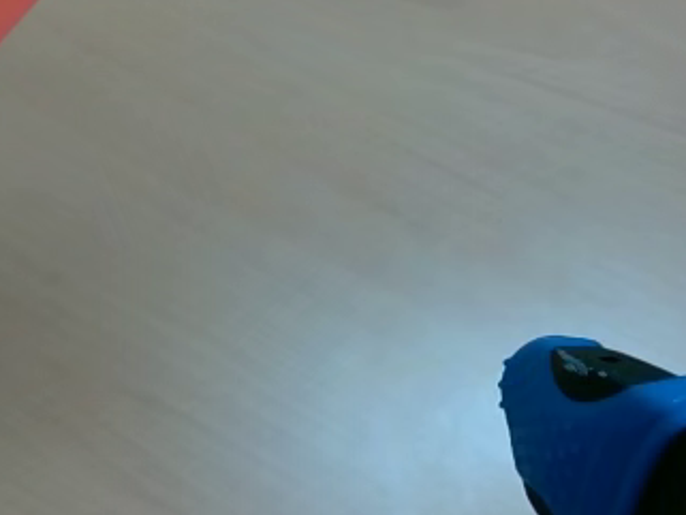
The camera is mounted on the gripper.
Question: Distance of point (174, 242) from the lens in millimeters?
Answer: Around 312 mm

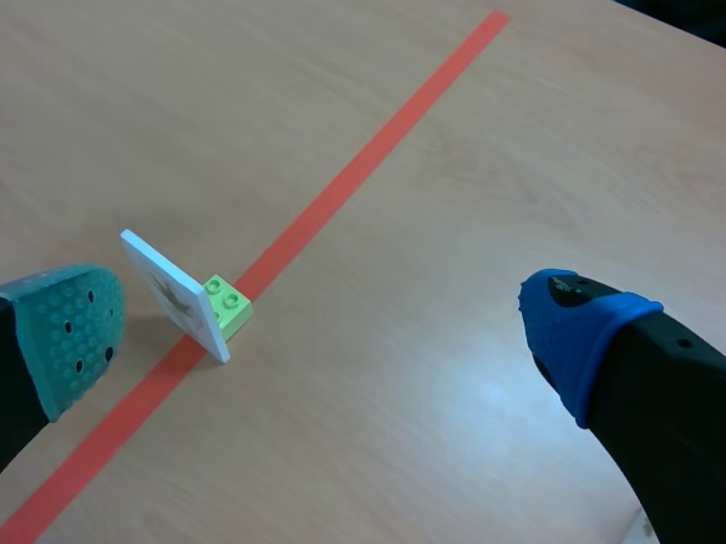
Question: Distance of point (49, 374) from the lens in millimeters?
Answer: Around 90 mm

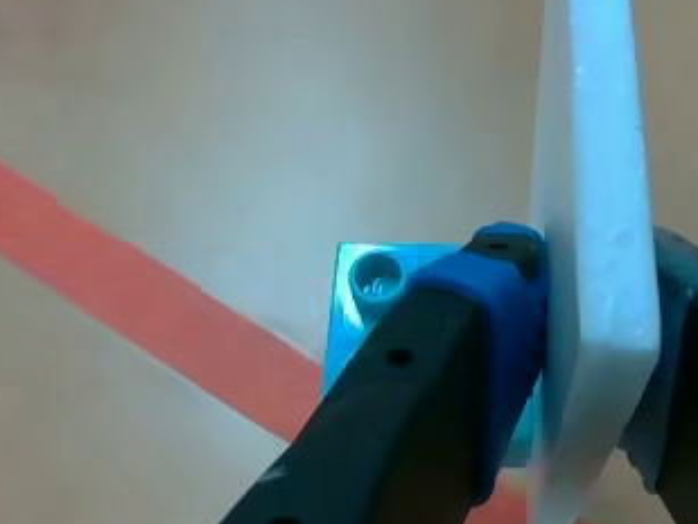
Question: Distance of point (127, 357) from the lens in millimeters?
Answer: Around 223 mm

